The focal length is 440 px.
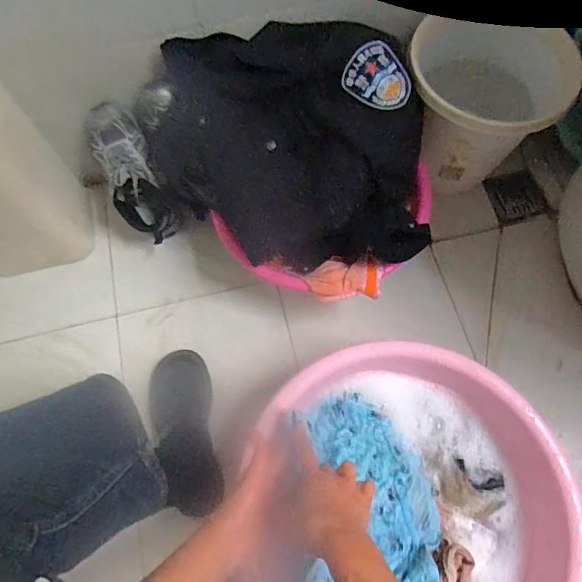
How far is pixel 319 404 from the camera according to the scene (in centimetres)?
65.6

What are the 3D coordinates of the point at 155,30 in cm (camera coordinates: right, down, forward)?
(-20.3, -39.1, 65.7)

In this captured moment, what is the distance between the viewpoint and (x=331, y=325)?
2.464ft

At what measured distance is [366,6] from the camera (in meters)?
0.664

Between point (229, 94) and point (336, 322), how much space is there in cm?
41.1

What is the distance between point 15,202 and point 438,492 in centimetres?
75.7

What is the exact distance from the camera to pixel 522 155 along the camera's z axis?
0.878 m

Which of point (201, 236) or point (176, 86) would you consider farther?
point (201, 236)

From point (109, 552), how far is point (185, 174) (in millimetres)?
608

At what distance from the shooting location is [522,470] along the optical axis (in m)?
0.595

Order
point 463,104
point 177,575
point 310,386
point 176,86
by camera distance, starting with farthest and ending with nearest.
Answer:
point 463,104, point 176,86, point 310,386, point 177,575

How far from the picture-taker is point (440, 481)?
621 millimetres

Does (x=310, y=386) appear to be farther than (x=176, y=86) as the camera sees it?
No

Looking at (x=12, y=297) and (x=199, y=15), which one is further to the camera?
(x=12, y=297)

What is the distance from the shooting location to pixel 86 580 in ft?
2.175

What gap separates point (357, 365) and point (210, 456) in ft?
0.919

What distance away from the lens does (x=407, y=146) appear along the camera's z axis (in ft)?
2.162

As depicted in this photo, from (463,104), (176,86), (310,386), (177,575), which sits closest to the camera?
(177,575)

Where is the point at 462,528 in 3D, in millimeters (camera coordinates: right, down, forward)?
(234, 326, 599)

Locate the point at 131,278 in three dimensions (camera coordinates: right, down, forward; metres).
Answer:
(-0.302, -0.024, 0.829)

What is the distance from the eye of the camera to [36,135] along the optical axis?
65.3cm

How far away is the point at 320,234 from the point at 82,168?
0.516 meters

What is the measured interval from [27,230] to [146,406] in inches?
14.04
